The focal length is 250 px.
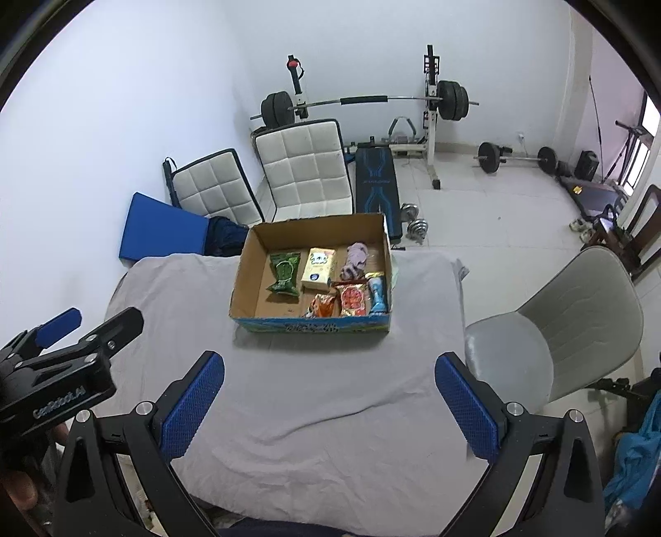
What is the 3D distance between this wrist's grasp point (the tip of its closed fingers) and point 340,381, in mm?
395

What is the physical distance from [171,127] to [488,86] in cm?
219.9

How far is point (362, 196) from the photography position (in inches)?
61.79

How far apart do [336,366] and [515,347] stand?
2.095 ft

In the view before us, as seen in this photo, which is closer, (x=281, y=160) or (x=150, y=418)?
(x=150, y=418)

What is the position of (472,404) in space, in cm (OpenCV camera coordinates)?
(5.3, 4.7, 7.6)

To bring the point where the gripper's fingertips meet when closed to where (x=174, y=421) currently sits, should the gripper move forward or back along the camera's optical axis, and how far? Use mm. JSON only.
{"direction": "back", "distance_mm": 62}

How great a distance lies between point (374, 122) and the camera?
5.833 feet

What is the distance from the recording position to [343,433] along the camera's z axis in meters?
0.426

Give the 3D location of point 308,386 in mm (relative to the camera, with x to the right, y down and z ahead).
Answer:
(-46, 220, 489)

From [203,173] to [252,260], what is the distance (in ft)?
2.380

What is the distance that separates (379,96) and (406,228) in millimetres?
925

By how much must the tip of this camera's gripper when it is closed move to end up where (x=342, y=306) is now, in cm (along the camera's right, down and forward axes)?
(2.1, 2.1, 39.8)

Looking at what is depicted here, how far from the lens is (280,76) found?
148.8 cm

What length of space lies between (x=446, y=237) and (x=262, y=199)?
145.6cm

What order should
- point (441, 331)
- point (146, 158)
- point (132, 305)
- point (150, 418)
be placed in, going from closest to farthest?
point (150, 418) < point (441, 331) < point (132, 305) < point (146, 158)

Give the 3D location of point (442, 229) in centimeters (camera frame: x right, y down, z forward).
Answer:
(70.7, -31.6, 150.0)

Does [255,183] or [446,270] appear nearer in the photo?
[446,270]

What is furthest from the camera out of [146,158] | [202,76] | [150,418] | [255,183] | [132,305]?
[255,183]

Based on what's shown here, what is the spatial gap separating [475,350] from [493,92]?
78.62 inches

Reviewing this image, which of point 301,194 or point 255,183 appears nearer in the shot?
point 301,194

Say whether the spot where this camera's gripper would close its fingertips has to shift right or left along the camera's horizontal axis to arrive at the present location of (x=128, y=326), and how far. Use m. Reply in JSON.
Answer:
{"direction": "left", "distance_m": 0.118}

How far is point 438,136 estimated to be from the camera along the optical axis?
5.965ft

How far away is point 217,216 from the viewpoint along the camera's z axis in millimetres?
1192

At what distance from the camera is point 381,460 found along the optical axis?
38.5cm

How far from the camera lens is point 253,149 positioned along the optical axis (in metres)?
1.847

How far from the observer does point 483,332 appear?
737 mm
